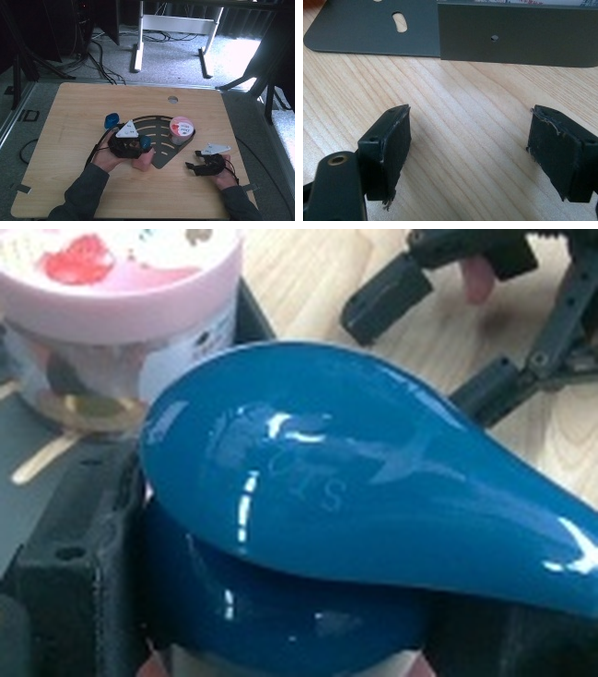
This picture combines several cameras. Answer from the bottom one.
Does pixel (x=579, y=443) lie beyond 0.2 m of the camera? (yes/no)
yes
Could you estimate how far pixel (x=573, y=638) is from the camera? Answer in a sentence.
Relative to the camera, pixel (x=573, y=638) sits at a depth of 0.081 m.
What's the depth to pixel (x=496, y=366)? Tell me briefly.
Judging by eye, pixel (x=496, y=366) is 0.269 m from the camera.
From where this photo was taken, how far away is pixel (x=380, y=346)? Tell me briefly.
The camera depth at pixel (x=380, y=346) is 0.336 m.
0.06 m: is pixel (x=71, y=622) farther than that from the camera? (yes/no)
yes
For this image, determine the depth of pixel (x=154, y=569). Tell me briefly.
Pixel (x=154, y=569) is at a depth of 0.090 m.
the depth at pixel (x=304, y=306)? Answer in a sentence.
In this image, the depth of pixel (x=304, y=306) is roughly 0.349 m.
